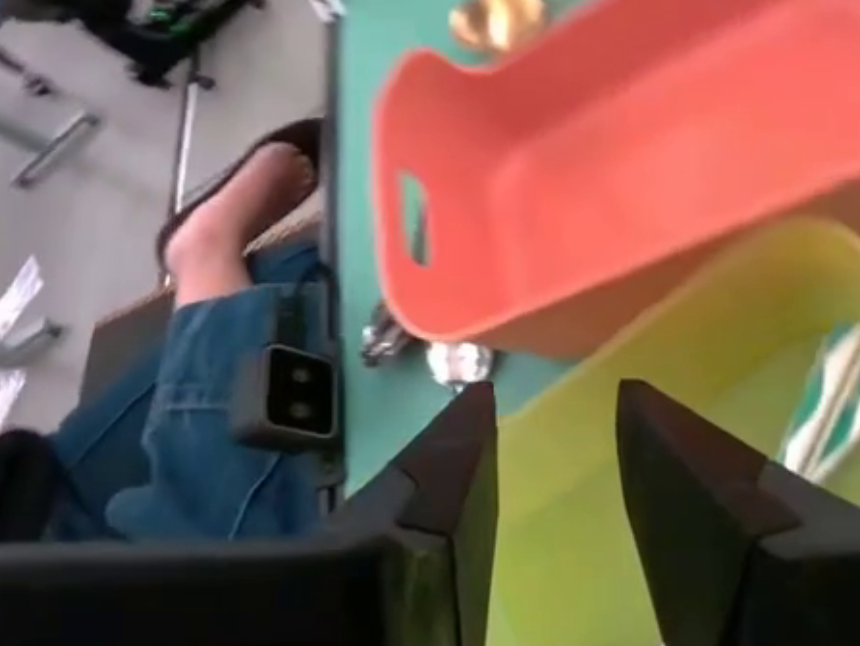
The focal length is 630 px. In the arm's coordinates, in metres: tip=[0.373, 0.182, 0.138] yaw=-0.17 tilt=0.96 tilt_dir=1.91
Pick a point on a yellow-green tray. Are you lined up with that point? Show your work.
Yellow-green tray: pixel (745, 349)
Spot straight below the gripper: (754, 503)
Offset right in the image ~ 0.010 m
Offset up in the image ~ 0.046 m
Image right, in the arm's axes = (cos(yaw), sin(yaw)) = (cos(-0.17), sin(-0.17)) = (0.986, -0.169)
Image up, in the arm's axes = (-sin(yaw), cos(yaw)) = (0.169, 0.986)
Move = offset right * image right + offset up * image up = 0.010 * (0.986, -0.169) + 0.046 * (0.169, 0.986) = (0.018, 0.044) m
Target = tip + move = (0.373, 0.182) + (0.018, 0.044) = (0.391, 0.226) m
Distance to move = sqrt(0.018**2 + 0.044**2) = 0.048 m
Lined up (within 0.02 m)? 0.048 >= 0.02, so no
